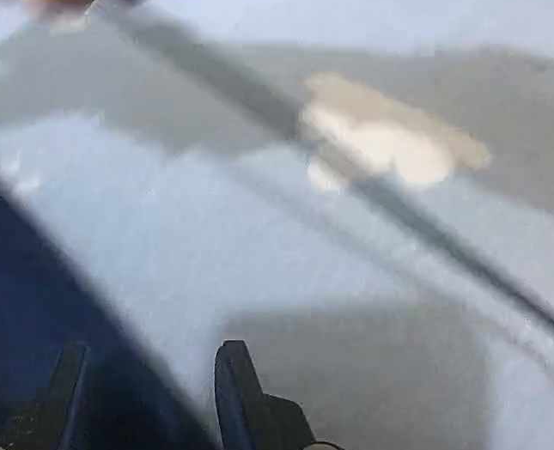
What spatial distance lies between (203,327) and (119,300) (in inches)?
1.32

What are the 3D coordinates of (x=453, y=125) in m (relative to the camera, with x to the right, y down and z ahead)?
(0.091, -0.049, 0.255)

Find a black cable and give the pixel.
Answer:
(472, 259)

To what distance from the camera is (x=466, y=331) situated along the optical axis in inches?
6.87

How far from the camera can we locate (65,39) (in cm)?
34.6

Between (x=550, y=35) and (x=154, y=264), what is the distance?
329 millimetres

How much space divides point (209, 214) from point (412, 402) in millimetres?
109

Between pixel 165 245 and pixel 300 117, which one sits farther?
pixel 300 117

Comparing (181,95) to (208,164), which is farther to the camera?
(181,95)

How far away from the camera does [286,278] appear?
191 millimetres

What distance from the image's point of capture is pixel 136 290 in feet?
0.61

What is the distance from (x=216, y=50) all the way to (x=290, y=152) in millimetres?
114

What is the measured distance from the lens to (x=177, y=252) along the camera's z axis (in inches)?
7.85

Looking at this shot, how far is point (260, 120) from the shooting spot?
0.26 m

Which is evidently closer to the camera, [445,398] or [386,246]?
[445,398]

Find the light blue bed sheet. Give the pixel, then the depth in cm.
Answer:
[332, 290], 18.7 cm

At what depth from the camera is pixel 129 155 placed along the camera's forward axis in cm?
24.2

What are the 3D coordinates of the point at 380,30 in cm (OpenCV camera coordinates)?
(7.3, -12.6, 33.0)

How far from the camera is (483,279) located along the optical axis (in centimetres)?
19.0
